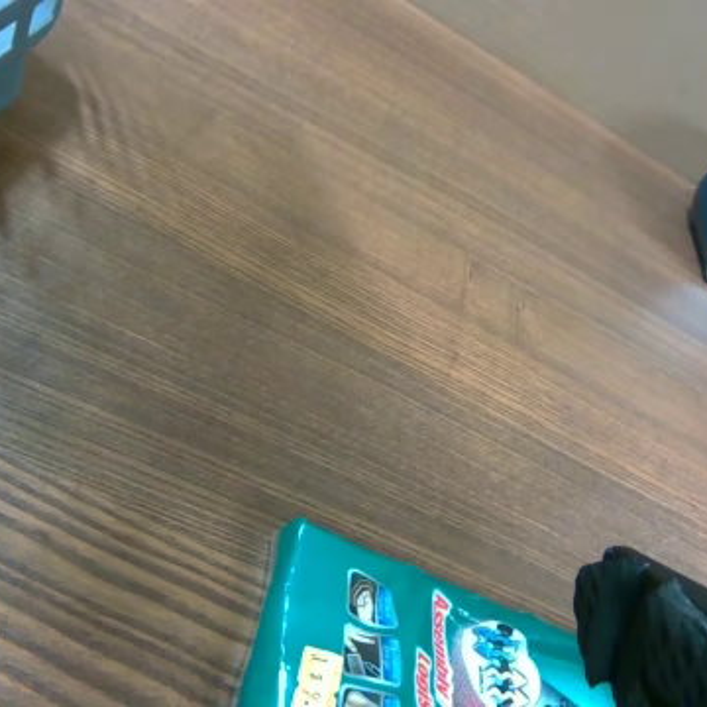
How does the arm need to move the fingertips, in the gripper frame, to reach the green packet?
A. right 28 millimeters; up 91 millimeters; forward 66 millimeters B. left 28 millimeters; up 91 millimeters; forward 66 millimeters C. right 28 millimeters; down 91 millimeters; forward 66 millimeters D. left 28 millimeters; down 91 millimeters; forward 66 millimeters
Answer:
C
